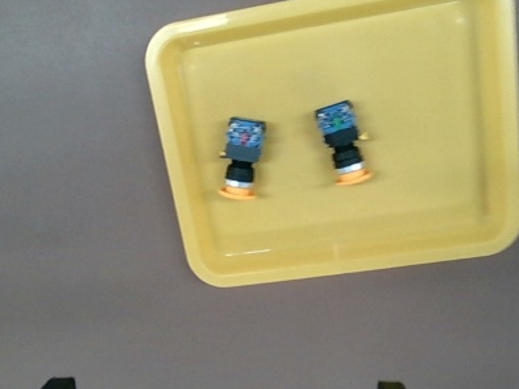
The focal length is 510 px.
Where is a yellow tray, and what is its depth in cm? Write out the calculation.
Position in the image: (416, 48)
Opposite edges: (167, 167), (518, 103)
Span in the image = √((518 − 167)² + (167 − 103)²) = 357 px
Actual span ≈ 33.6 cm
Distance from the camera = focal length × actual span / span in the image = 510 × 33.6 / 357 = 48.0 cm
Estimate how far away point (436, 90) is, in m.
0.487
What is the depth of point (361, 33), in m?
0.481
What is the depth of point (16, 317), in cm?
59.6
